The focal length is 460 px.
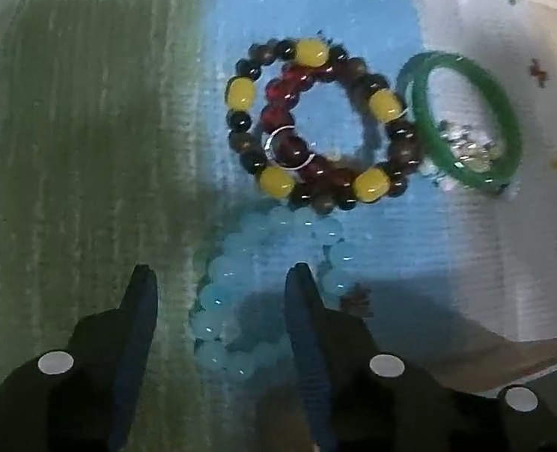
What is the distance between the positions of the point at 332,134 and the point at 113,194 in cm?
9.8

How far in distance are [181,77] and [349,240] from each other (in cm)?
10.0

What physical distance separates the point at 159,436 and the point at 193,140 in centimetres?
11.9

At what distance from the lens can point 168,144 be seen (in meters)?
0.18

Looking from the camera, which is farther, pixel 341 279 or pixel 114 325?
pixel 341 279

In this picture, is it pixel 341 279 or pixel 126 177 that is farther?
pixel 341 279

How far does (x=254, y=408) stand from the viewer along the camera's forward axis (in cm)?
17.3

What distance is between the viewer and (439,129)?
218mm

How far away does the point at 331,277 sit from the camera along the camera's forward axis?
0.19 meters

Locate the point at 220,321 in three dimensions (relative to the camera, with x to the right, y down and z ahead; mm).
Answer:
(-22, 37, 174)

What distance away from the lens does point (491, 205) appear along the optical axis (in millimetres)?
220

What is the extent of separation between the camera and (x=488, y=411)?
0.251 feet

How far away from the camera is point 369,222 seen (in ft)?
0.66

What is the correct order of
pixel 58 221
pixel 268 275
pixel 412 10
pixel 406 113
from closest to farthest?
1. pixel 58 221
2. pixel 268 275
3. pixel 406 113
4. pixel 412 10

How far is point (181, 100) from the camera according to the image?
7.27 inches

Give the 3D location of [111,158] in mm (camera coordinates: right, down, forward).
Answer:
(-66, -26, 172)

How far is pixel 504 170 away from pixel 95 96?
0.665 ft

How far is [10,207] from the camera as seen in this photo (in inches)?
6.14

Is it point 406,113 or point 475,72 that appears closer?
point 406,113

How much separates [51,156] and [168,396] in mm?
104

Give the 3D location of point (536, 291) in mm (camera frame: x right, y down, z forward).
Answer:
(139, 38, 218)

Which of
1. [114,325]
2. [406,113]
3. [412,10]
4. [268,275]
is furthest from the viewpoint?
[412,10]

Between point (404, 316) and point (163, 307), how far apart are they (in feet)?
0.34
